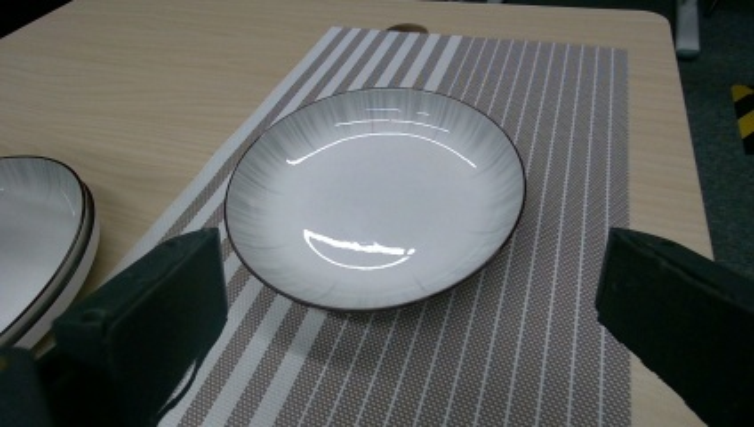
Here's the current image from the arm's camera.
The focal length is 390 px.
With the gripper opened to 0.07 m, will the plate @ (376, 194) fit between the fingers? Format: JSON
Answer:
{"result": false}
How far away does the placemat @ (498, 354) sit from the point where this was shot? [metres] Format: JSON
Answer:
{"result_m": 0.193}
